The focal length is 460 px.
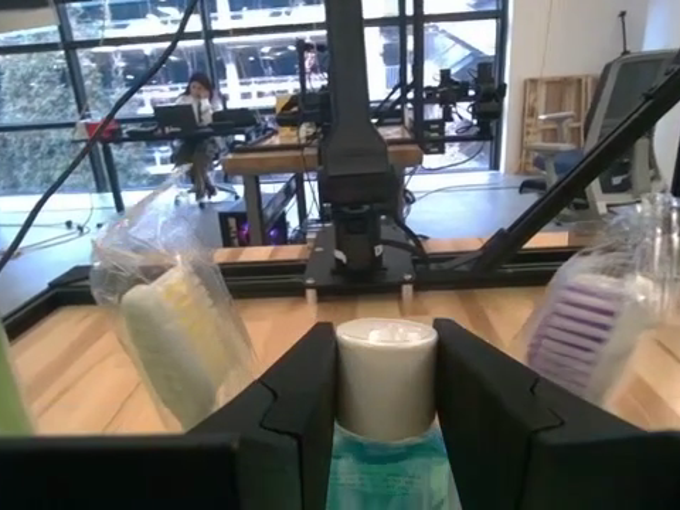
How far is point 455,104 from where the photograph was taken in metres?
2.34

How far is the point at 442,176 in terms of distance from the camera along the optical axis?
13.858 feet

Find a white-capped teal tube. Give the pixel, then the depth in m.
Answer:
(387, 371), 0.091 m

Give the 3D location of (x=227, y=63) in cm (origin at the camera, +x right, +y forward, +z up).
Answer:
(-104.7, 428.1, 178.5)

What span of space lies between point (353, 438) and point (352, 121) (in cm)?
42.5

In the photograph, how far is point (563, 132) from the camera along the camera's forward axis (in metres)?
3.75

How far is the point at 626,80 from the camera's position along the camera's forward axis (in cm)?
197.4

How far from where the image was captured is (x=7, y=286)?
3014mm

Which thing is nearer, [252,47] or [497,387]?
[497,387]

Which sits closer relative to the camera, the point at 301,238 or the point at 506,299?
the point at 506,299

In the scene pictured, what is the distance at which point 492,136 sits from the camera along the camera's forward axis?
1.70m

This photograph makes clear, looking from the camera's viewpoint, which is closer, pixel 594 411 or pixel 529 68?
pixel 594 411

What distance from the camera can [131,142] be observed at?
166.66 inches

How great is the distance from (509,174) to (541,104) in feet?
2.25

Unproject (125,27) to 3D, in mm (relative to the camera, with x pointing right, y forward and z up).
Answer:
(-2006, 4295, 2126)

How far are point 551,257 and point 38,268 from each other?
11.971 ft

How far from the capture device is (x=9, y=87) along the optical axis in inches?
177.19

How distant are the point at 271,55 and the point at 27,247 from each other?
265.4cm
